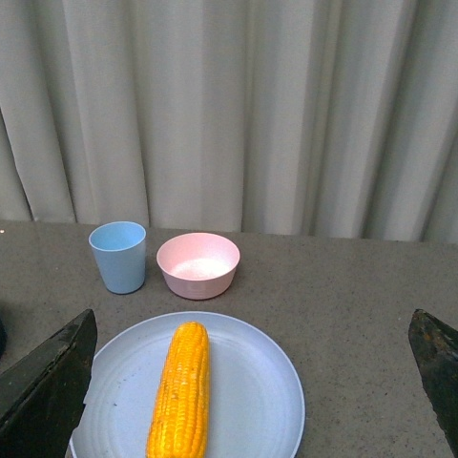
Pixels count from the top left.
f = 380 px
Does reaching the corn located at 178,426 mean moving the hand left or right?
Left for the corn located at 178,426.

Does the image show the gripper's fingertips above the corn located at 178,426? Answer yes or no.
Yes.

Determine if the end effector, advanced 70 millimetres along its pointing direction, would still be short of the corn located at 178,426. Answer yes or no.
yes

